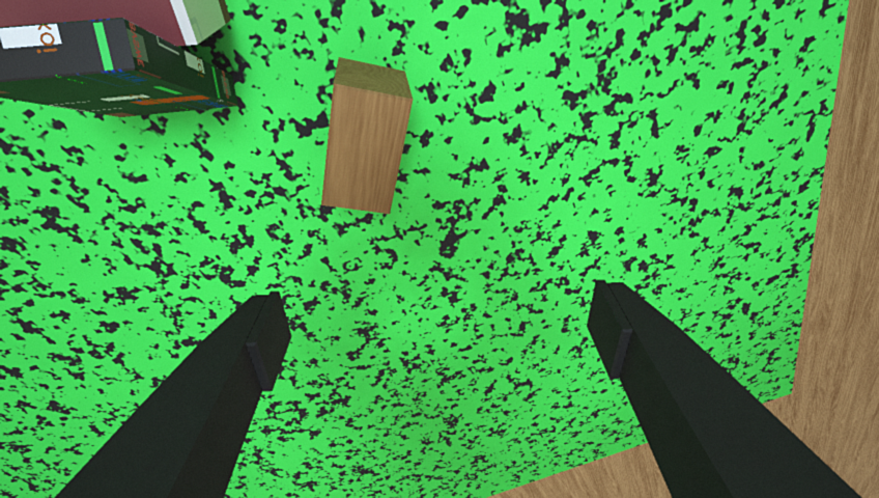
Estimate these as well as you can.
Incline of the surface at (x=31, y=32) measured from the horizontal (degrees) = 25
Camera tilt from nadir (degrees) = 37
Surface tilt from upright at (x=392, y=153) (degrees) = 90
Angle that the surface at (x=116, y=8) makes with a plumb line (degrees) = 90
